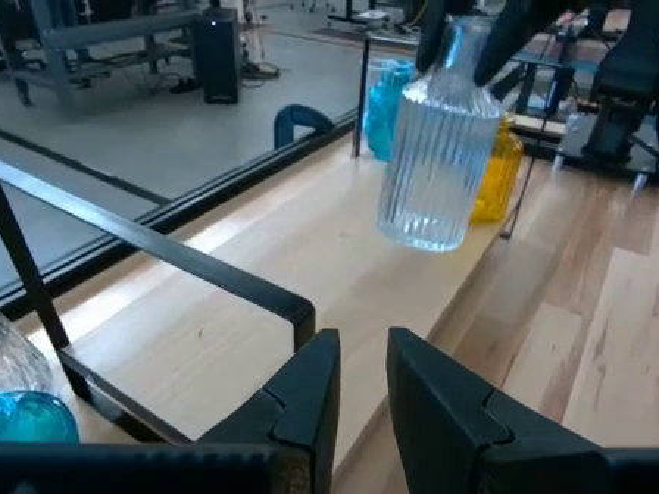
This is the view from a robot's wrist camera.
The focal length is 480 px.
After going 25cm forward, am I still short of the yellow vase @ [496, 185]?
yes

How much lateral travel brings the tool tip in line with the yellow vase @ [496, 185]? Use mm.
right: 150

